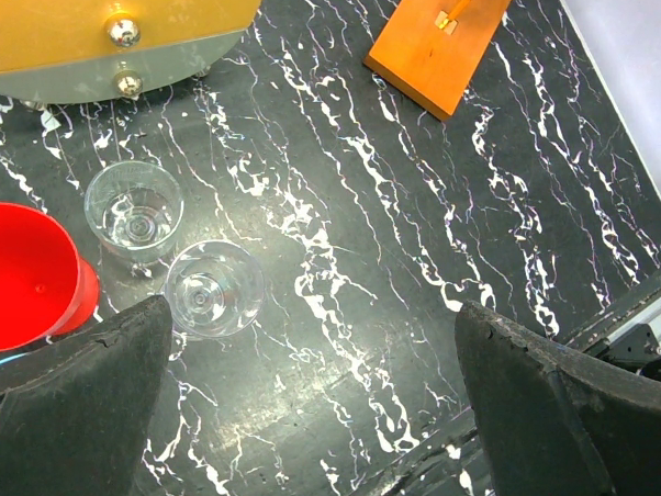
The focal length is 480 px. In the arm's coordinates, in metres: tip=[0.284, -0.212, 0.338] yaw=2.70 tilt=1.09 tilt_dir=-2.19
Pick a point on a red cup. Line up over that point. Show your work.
Red cup: at (0, 279)
Spot straight below the gripper: (205, 328)
Gap right in the image ≈ -0.151 m
Gap up in the image ≈ 0.029 m
Image right, in the arm's axes = (cos(yaw), sin(yaw)) = (cos(2.70), sin(2.70)) = (-0.904, 0.427)
Image up, in the arm's axes = (-sin(yaw), cos(yaw)) = (-0.427, -0.904)
Move = gap right × image right + gap up × image up = -0.151 × (-0.904, 0.427) + 0.029 × (-0.427, -0.904) = (0.124, -0.091) m
Goal = tip + move = (0.284, -0.212) + (0.124, -0.091) = (0.408, -0.303) m
Distance to move = √(0.124² + (-0.091)²) = 0.154 m
Lined up already (within 0.02 m)? 0.154 ≥ 0.02, so no
